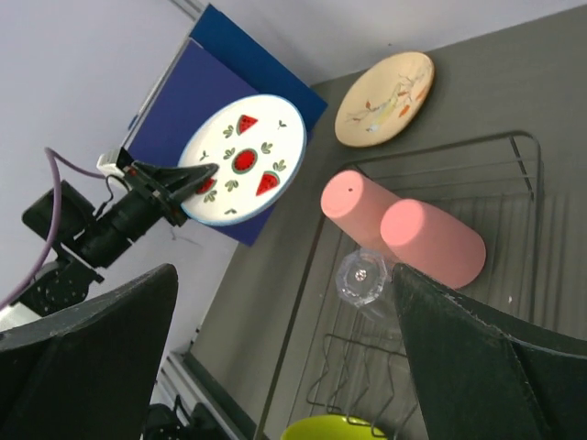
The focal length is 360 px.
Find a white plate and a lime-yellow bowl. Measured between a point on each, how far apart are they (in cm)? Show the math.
White plate: at (253, 137), depth ≈ 50.6 cm
Lime-yellow bowl: at (333, 426), depth ≈ 41.4 cm
Difference across the image ≈ 37.1 cm
Depth difference = 50.6 - 41.4 = 9.2 cm
Straight-line distance = √(difference across the image² + depth difference²) = √(37.1² + 9.2²) = 38.2 cm
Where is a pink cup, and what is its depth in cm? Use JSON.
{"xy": [425, 236], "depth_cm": 34.6}
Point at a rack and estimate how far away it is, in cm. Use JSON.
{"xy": [483, 179], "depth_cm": 46.0}
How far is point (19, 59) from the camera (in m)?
0.63
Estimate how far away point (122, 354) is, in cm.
10.0
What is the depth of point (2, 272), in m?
0.66
